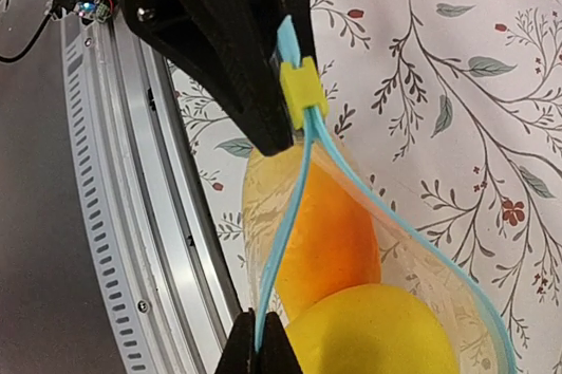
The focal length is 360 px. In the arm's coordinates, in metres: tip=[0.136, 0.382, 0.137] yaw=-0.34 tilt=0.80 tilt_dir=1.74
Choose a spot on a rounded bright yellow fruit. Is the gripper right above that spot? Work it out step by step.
Rounded bright yellow fruit: at (370, 340)
Going straight down, the gripper lands at: (313, 292)
Offset right in the picture ~ 0.027 m
Offset up in the picture ~ -0.012 m
Picture right, in the arm's axes = (cos(yaw), sin(yaw)) = (cos(-0.34), sin(-0.34)) = (0.943, -0.333)
Picture up, in the arm's axes = (-sin(yaw), cos(yaw)) = (0.333, 0.943)
Move = offset right * picture right + offset up * picture up = 0.027 * (0.943, -0.333) + (-0.012) * (0.333, 0.943) = (0.021, -0.020) m
New position = tip + move = (0.136, 0.382) + (0.021, -0.020) = (0.157, 0.362) m
Length of the move = sqrt(0.021**2 + (-0.020)**2) = 0.029 m
Lined up (within 0.02 m)? 0.029 >= 0.02, so no
